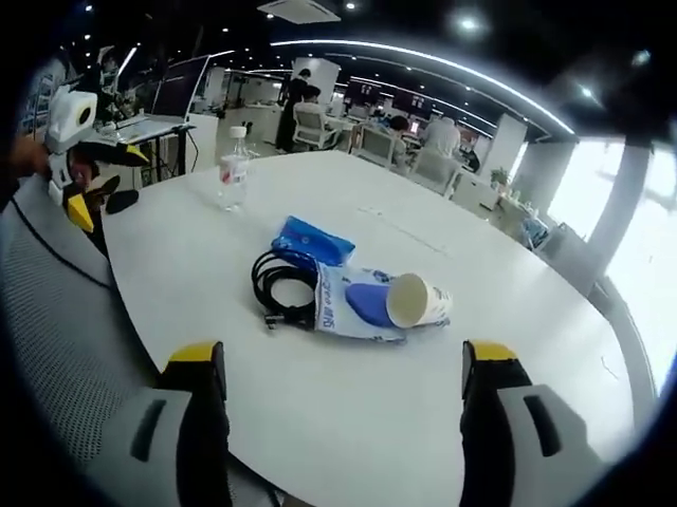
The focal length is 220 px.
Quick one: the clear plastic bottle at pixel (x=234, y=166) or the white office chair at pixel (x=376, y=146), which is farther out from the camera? Measured from the camera, the farther of the white office chair at pixel (x=376, y=146) and the clear plastic bottle at pixel (x=234, y=166) is the white office chair.
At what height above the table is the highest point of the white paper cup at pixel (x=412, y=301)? The top of the white paper cup at pixel (x=412, y=301) is 3 inches above the table.
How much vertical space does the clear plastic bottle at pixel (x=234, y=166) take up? The clear plastic bottle at pixel (x=234, y=166) rises 7 inches from the table.
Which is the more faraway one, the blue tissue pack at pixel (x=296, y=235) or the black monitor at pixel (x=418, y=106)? For the blue tissue pack at pixel (x=296, y=235) versus the black monitor at pixel (x=418, y=106), the deeper object is the black monitor.
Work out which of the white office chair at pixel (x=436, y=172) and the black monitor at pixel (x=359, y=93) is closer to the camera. Of the white office chair at pixel (x=436, y=172) and the black monitor at pixel (x=359, y=93), nearest the camera position is the white office chair.
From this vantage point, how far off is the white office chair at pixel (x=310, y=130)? Along the camera's viewing axis, the white office chair at pixel (x=310, y=130) is 106 inches out.
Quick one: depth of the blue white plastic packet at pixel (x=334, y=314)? From the viewpoint of this photo, the blue white plastic packet at pixel (x=334, y=314) is 11 inches away.
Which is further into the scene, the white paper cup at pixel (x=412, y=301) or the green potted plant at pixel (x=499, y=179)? Seen from the camera, of the white paper cup at pixel (x=412, y=301) and the green potted plant at pixel (x=499, y=179) the further one is the green potted plant.
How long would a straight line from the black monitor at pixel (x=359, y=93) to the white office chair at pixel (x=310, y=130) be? The white office chair at pixel (x=310, y=130) lies at a distance from the black monitor at pixel (x=359, y=93) of about 48 inches.
